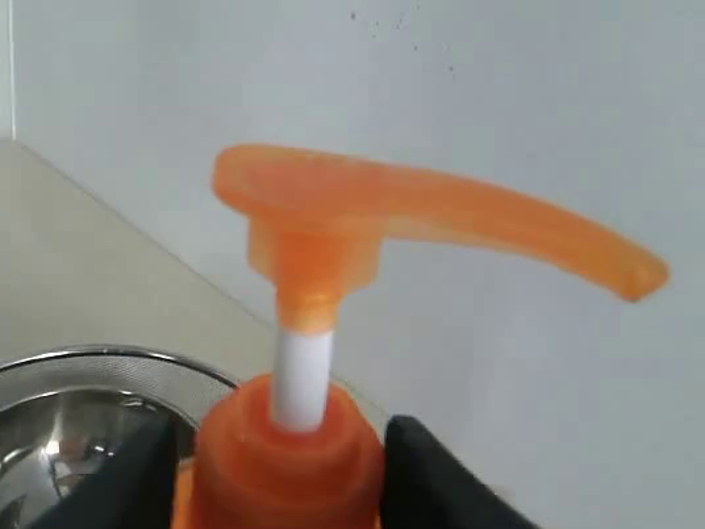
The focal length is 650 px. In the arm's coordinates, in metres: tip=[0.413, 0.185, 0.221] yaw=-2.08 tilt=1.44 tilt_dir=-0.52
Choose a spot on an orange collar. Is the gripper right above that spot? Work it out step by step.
Orange collar: pixel (284, 500)
Spot straight below the gripper: (279, 459)
Gap right in the picture ≈ -0.001 m
Gap up in the picture ≈ -0.017 m
Picture right, in the arm's axes = (cos(yaw), sin(yaw)) = (cos(-2.08), sin(-2.08)) = (-0.487, -0.873)
Picture up, in the arm's axes = (-sin(yaw), cos(yaw)) = (0.873, -0.487)
Move = gap right × picture right + gap up × picture up = -0.001 × (-0.487, -0.873) + (-0.017) × (0.873, -0.487) = (-0.014, 0.009) m
Target = tip + move = (0.413, 0.185) + (-0.014, 0.009) = (0.399, 0.194) m
Length of the move = √((-0.014)² + 0.009²) = 0.017 m
Lined up (within 0.02 m)? 0.017 < 0.02, so yes
